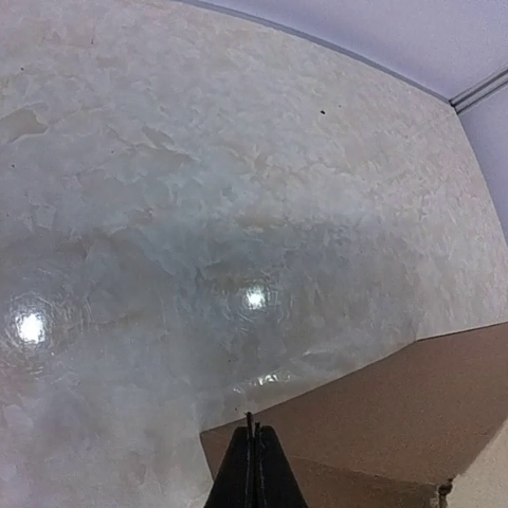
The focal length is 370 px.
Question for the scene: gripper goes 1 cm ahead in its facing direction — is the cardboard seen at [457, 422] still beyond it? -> yes
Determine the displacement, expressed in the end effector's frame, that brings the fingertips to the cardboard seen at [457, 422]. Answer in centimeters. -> right: 8.8; down: 3.5; forward: 2.4
